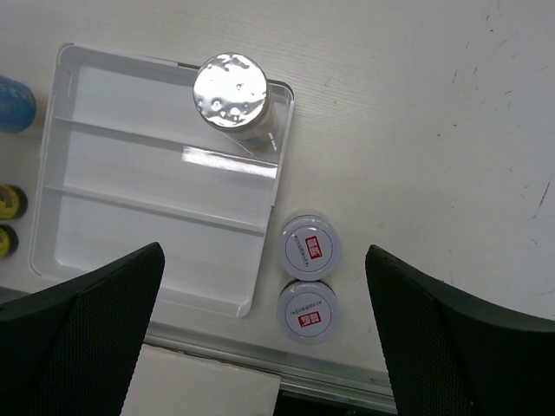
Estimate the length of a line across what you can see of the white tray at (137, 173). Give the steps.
Physical size ≈ 27.0 cm
Edge pixels: (42, 157), (273, 202)
Size in the image = √((273 − 42)² + (202 − 157)²) = 235 px
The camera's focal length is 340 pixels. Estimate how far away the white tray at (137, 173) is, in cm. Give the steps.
Depth = focal length × physical size / size in the image = 340 × 27.0 / 235 = 39.1 cm
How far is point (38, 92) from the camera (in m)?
0.420
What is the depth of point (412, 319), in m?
0.096
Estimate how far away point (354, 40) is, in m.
0.395
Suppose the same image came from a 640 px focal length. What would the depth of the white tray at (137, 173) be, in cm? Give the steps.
Depth = focal length × physical size / size in the image = 640 × 27.0 / 235 = 73.5 cm
